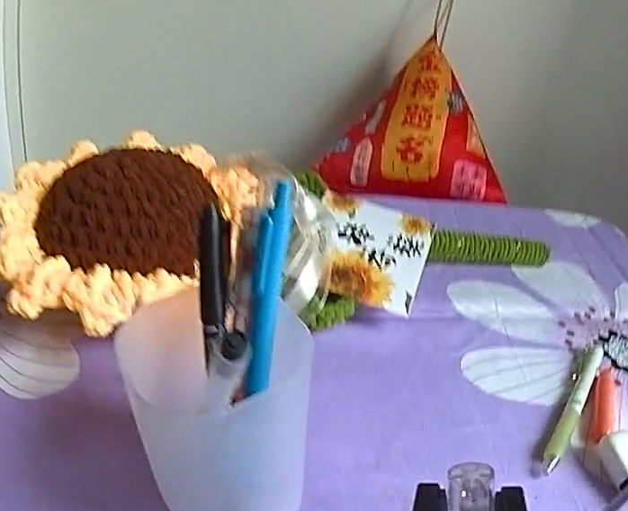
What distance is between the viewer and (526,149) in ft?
2.373

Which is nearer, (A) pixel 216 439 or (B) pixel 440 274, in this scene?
(A) pixel 216 439

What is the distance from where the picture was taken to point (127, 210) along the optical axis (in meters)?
0.331

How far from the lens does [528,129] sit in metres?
0.707

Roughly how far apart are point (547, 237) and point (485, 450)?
275 mm

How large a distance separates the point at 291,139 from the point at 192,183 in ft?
1.115

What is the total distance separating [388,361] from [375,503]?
10.4cm

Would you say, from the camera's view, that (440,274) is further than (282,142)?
No

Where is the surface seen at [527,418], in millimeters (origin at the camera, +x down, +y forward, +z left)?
(96, 298, -125)

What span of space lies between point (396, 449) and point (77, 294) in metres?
0.198

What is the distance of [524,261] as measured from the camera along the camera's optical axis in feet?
1.428

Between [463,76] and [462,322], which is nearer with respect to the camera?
[462,322]

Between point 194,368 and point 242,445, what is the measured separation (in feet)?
0.144

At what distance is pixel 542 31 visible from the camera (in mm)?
629

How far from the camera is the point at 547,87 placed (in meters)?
0.673

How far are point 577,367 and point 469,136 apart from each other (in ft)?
0.992

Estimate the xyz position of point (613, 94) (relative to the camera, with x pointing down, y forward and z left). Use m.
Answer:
(-0.247, 0.677, -0.400)

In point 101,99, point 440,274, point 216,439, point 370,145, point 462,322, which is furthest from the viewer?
point 101,99

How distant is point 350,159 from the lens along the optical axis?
0.587 meters

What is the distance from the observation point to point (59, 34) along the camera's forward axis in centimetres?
58.4

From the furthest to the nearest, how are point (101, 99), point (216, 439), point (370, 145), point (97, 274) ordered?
point (101, 99) > point (370, 145) > point (97, 274) > point (216, 439)

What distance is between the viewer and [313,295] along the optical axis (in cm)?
32.9

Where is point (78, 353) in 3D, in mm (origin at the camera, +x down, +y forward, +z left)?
(53, 326, 153)
